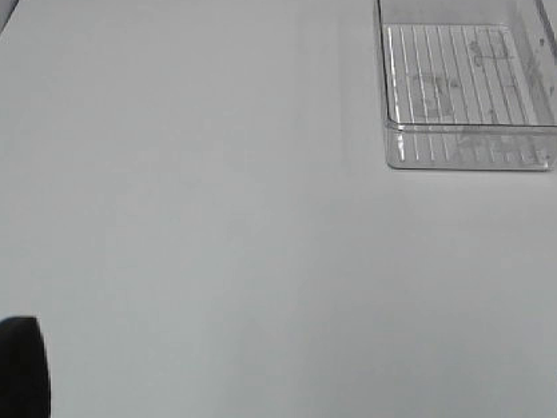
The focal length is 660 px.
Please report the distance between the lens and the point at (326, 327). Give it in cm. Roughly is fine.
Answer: Around 40 cm
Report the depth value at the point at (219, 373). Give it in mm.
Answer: Around 380 mm
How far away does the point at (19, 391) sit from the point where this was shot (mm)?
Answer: Around 111 mm
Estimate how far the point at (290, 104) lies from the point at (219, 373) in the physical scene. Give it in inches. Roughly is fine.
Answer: Around 9 in
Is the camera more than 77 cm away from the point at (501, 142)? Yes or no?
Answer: No
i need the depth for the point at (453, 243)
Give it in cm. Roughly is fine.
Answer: Around 43 cm
